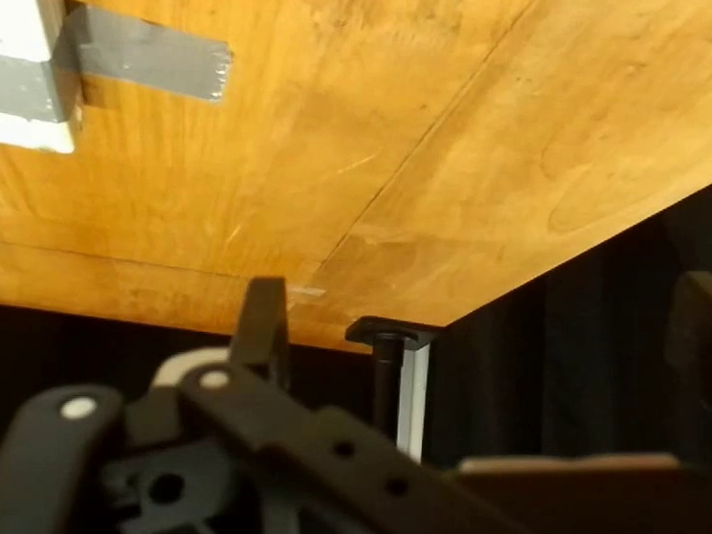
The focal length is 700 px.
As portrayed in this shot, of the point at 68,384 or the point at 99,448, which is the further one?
the point at 68,384

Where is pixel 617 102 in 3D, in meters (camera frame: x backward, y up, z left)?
(-0.293, 0.069, -0.111)

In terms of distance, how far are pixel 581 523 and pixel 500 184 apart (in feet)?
1.006

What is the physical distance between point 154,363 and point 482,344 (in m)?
0.361

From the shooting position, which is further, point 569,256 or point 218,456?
point 569,256

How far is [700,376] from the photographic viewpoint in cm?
14.7

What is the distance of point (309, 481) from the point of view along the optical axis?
87 mm

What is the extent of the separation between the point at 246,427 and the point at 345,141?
0.261m

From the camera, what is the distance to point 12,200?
46.2cm

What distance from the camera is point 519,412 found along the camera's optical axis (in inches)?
23.11

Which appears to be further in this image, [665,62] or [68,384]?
[68,384]

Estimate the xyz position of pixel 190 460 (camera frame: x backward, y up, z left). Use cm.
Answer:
(-11.3, -3.1, 2.6)

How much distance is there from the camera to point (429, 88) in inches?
11.67

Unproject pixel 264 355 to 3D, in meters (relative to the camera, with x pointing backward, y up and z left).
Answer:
(-0.122, -0.015, 0.016)

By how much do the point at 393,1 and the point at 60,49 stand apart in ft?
0.411

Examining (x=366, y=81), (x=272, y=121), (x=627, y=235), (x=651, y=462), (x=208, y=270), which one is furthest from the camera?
(x=208, y=270)

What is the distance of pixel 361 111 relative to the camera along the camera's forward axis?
1.049 feet

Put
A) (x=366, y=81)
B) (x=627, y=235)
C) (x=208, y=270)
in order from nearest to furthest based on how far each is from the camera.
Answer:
(x=366, y=81) → (x=627, y=235) → (x=208, y=270)

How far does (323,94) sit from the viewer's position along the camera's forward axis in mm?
309

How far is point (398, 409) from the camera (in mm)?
707

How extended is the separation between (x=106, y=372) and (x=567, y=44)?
2.090ft

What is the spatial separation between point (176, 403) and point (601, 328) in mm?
437

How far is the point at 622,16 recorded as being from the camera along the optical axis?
0.244 m
